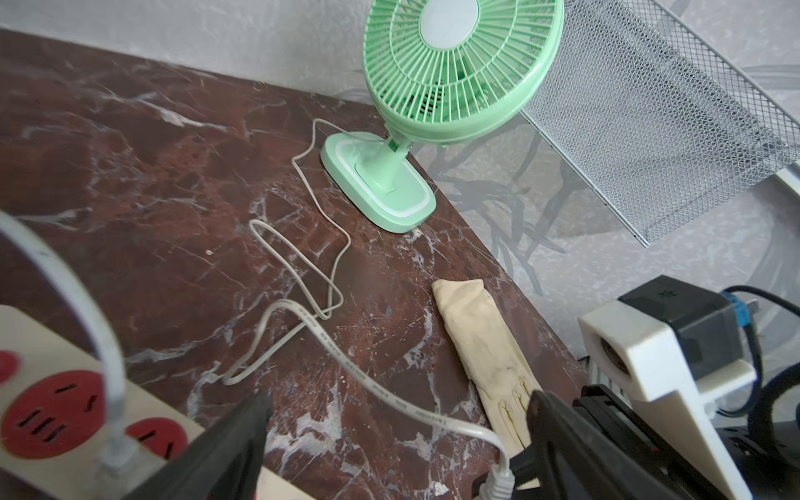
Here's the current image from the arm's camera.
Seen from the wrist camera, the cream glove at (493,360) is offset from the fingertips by 13 centimeters to the right.
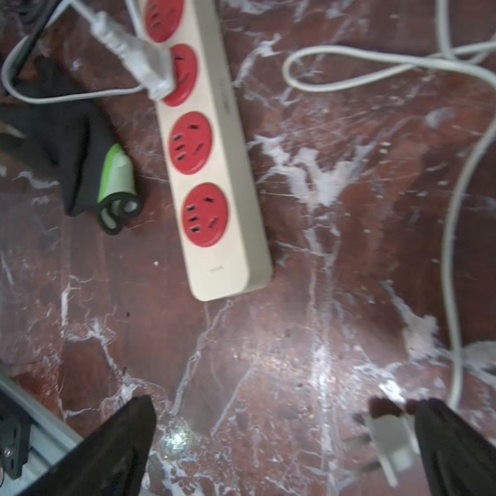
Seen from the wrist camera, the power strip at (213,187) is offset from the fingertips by 4 centimeters to the left.
